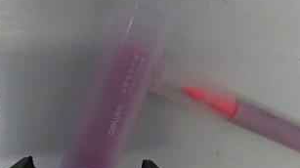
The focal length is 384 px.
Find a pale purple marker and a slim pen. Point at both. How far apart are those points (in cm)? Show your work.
Pale purple marker: at (106, 134), depth ≈ 17.2 cm
Slim pen: at (269, 123), depth ≈ 17.9 cm
Difference in the image plane ≈ 7.7 cm
Depth difference = 17.9 - 17.2 = 0.7 cm
Distance = √(difference in the image plane² + depth difference²) = √(7.7² + 0.7²) = 7.7 cm
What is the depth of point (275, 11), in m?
0.163
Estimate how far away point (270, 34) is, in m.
0.166
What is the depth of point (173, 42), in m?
0.163
